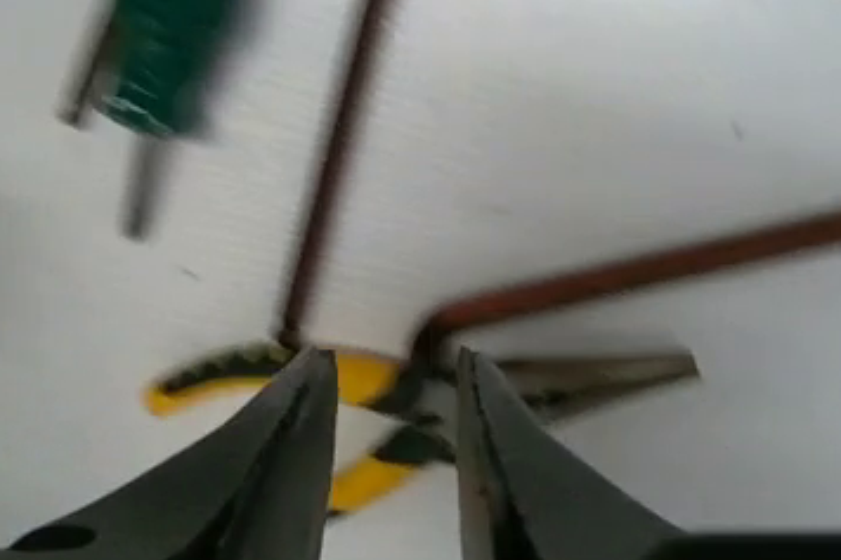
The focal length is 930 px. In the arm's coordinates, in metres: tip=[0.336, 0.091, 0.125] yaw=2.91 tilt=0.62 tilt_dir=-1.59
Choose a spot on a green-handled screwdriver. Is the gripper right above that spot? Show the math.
Green-handled screwdriver: pixel (166, 29)
Spot straight below the gripper: (476, 211)
Offset right in the picture ≈ -0.077 m
Offset up in the picture ≈ 0.051 m
Picture right, in the arm's axes = (cos(yaw), sin(yaw)) = (cos(2.91), sin(2.91)) = (-0.973, 0.230)
Picture up, in the arm's axes = (-sin(yaw), cos(yaw)) = (-0.230, -0.973)
Move = offset right × picture right + offset up × picture up = -0.077 × (-0.973, 0.230) + 0.051 × (-0.230, -0.973) = (0.063, -0.067) m
New position = tip + move = (0.336, 0.091) + (0.063, -0.067) = (0.399, 0.024) m
Length of the move = √(0.063² + (-0.067)²) = 0.092 m
Lined up (within 0.02 m)? 0.092 ≥ 0.02, so no
